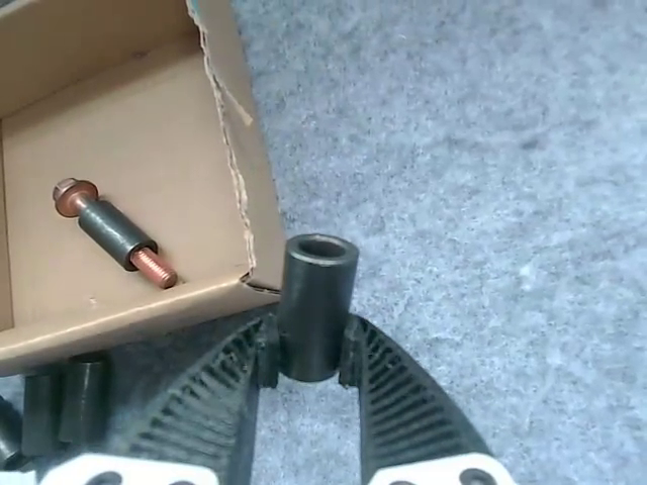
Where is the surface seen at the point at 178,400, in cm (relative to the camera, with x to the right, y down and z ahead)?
(-3.0, 3.1, 8.9)

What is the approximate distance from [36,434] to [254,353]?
0.159m

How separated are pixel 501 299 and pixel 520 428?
4.7cm

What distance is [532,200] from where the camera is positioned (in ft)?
0.591

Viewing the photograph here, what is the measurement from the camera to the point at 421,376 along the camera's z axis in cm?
10.0

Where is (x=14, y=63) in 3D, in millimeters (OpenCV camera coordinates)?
(-159, -89, 224)

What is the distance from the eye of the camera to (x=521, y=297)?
17.5 cm

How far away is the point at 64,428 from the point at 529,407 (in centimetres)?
19.2

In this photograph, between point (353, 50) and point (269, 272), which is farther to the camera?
point (353, 50)

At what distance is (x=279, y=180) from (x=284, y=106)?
3.7cm

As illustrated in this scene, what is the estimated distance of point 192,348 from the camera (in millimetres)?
206

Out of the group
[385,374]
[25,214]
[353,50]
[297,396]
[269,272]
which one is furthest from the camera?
[25,214]

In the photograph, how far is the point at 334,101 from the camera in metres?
0.211

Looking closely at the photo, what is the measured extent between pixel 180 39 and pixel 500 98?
0.533 ft

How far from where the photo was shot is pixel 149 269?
0.667ft

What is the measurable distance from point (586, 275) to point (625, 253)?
0.62 inches

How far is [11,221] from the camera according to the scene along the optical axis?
244 mm

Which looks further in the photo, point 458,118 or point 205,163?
point 205,163

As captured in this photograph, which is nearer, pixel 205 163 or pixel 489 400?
pixel 489 400

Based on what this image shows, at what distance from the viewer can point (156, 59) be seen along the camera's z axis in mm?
239

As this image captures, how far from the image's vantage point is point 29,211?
242 mm

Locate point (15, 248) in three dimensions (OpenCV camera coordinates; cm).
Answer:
(-16.8, 0.3, 24.0)

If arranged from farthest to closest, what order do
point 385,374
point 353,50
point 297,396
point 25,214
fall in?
point 25,214
point 353,50
point 297,396
point 385,374
